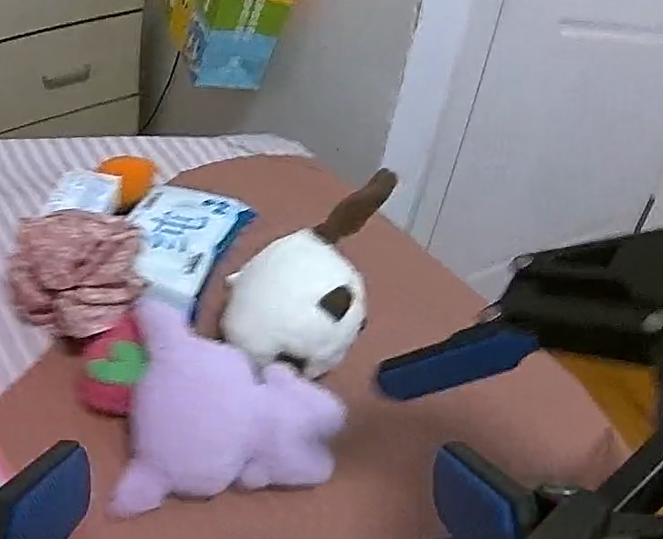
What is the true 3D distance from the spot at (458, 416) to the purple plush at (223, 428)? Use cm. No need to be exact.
17 cm

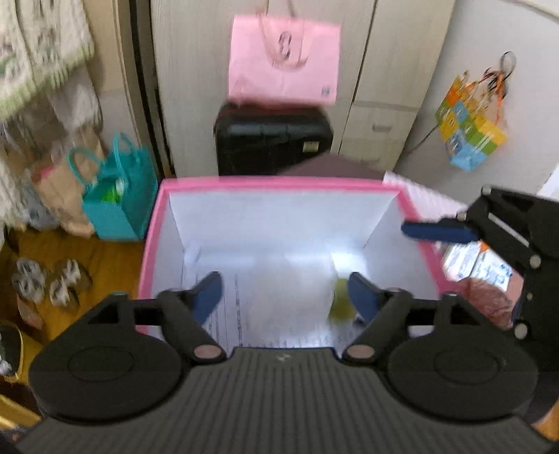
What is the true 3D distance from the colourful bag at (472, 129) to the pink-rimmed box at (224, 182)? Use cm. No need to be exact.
74 cm

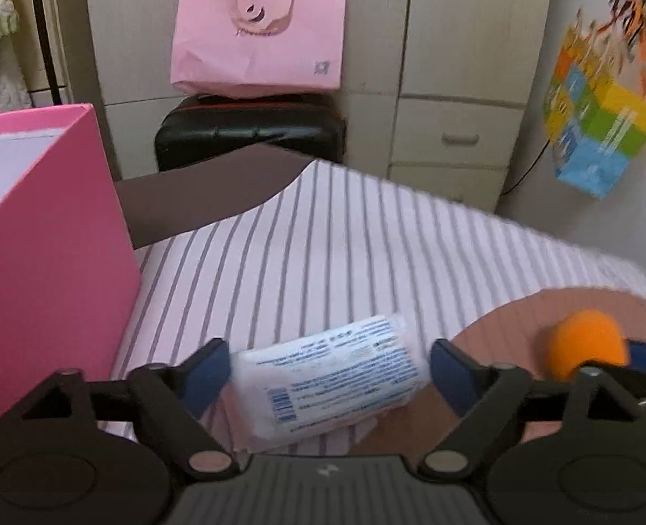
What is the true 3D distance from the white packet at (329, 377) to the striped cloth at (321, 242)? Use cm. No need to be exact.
12 cm

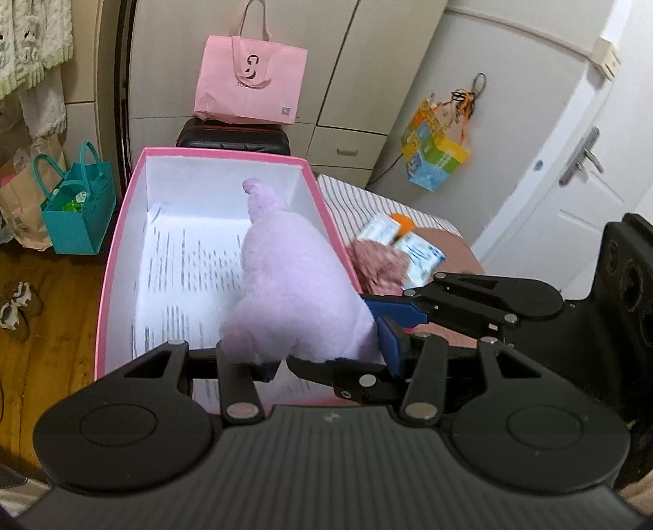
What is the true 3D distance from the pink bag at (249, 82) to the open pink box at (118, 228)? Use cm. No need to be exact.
73 cm

